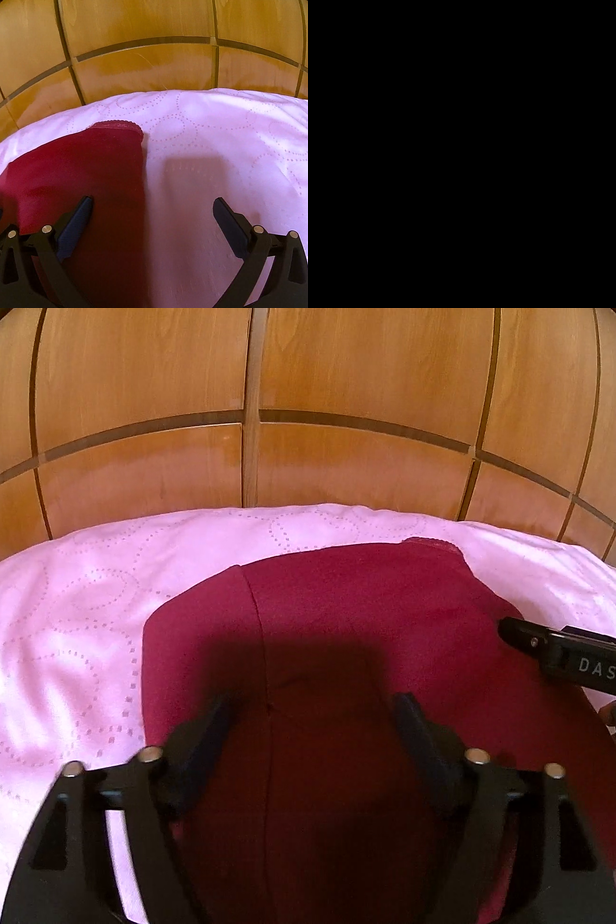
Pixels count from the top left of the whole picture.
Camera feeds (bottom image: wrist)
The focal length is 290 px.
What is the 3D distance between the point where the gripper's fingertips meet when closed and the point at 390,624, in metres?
0.062

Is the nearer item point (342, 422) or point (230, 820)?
point (230, 820)

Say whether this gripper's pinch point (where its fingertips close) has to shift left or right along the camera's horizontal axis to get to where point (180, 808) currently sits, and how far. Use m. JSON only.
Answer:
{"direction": "left", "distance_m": 0.034}

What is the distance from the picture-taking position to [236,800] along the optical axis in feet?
0.273

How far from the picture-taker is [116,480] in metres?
0.342

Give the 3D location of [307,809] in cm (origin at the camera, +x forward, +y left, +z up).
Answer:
(8.5, 0.0, -6.7)

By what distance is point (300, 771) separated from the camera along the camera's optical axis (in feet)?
0.316

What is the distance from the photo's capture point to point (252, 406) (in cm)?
32.6

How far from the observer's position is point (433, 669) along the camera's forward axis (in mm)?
139

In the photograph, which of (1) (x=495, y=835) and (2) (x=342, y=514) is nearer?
(1) (x=495, y=835)

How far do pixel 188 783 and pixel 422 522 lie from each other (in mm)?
393

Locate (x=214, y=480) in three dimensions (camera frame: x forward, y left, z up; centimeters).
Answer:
(38.1, 13.8, 20.1)

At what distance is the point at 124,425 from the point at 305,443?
277mm

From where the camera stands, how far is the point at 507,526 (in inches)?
19.65

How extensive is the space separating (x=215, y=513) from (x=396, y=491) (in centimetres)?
28.8

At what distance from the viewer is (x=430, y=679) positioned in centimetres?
13.6

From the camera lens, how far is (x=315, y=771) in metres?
0.097

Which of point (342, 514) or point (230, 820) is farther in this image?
point (342, 514)

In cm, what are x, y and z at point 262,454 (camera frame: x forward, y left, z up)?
(37.1, 6.6, 23.4)

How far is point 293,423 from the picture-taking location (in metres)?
0.348

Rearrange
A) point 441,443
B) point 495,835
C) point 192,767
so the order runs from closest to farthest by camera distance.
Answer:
point 495,835
point 192,767
point 441,443

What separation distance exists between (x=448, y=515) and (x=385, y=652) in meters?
0.443

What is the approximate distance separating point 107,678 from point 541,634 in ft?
0.854

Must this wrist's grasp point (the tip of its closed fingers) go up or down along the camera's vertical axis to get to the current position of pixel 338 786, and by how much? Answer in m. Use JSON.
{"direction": "down", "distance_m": 0.023}

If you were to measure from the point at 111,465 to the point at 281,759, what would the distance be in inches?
18.34

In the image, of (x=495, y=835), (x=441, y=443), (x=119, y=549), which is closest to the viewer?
(x=495, y=835)

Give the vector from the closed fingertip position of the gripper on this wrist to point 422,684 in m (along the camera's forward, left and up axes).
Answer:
(0.004, -0.056, 0.005)
